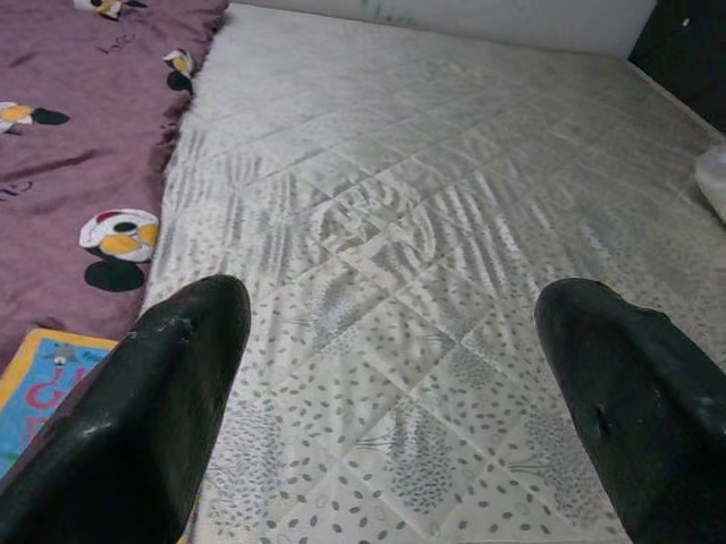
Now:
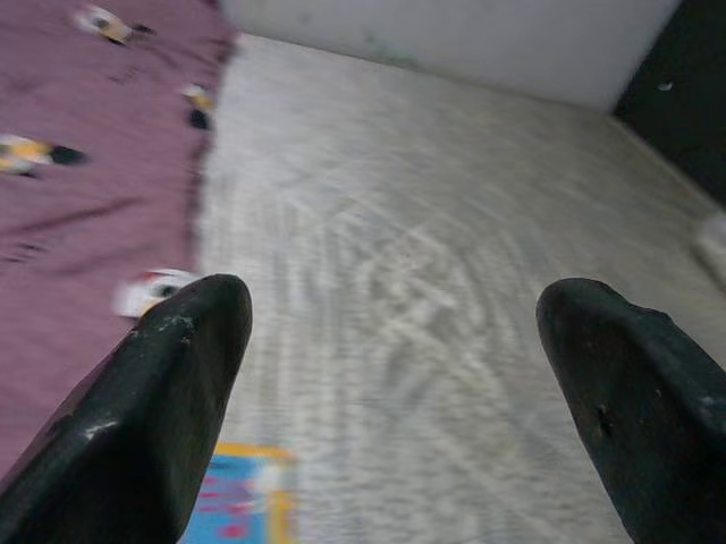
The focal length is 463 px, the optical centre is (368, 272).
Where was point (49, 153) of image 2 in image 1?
[32, 115]
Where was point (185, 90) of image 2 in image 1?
[166, 55]
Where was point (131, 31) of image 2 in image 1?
[122, 6]
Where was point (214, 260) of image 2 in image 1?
[176, 203]
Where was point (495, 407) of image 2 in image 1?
[429, 328]
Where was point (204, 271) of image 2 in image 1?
[165, 213]
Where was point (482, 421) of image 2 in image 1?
[415, 340]
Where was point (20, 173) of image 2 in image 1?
[5, 132]
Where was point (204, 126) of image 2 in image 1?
[183, 87]
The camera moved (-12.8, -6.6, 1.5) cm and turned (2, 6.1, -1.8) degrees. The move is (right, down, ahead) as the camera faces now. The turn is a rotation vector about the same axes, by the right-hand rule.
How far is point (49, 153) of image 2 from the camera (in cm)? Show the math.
In image 1: (32, 115)
Lens distortion: small
Without the rotation = (32, 115) rotated by (-2, -6.1, 1.8) degrees = (-40, 108)
Disparity in x = -40 - 49 = -89 px
Pixels from centre = -40 - 368 = -408 px
Depth = (focal length × move right - pixels from centre × move ahead) / disparity = (463 × (-12.8) - (-408) × 1.5) / (-89) = (-5926.4 - (-612)) / (-89) = -5314.4 / (-89) = 59.7 cm
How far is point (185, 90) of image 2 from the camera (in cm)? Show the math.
In image 1: (166, 55)
Lens distortion: small
Without the rotation = (166, 55) rotated by (-2, -6.1, 1.8) degrees = (115, 56)
Disparity in x = 115 - 185 = -70 px
Pixels from centre = 115 - 368 = -253 px
Depth = (focal length × move right - pixels from centre × move ahead) / disparity = (463 × (-12.8) - (-253) × 1.5) / (-70) = (-5926.4 - (-379.5)) / (-70) = -5546.9 / (-70) = 79.2 cm
